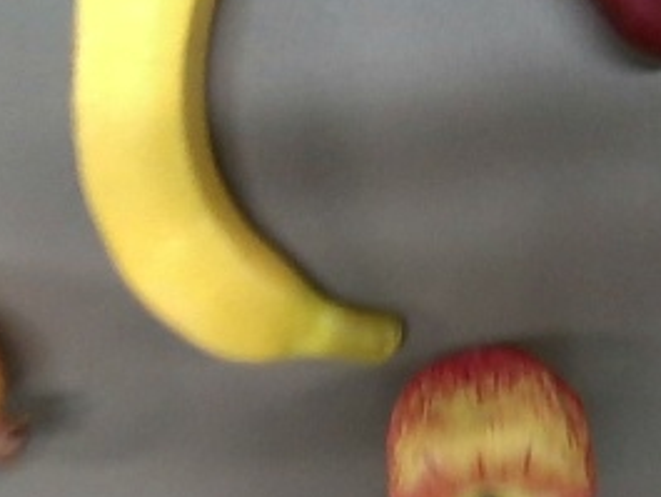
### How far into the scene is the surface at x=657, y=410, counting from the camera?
12.7 inches

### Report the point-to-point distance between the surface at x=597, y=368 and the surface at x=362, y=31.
5.3 inches

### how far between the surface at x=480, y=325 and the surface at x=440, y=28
3.8 inches

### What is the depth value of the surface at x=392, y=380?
12.9 inches

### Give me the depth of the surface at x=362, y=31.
11.6 inches

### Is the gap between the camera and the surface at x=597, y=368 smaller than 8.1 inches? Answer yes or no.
no

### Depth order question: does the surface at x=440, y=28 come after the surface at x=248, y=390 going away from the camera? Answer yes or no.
no

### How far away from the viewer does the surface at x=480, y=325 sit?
12.6 inches

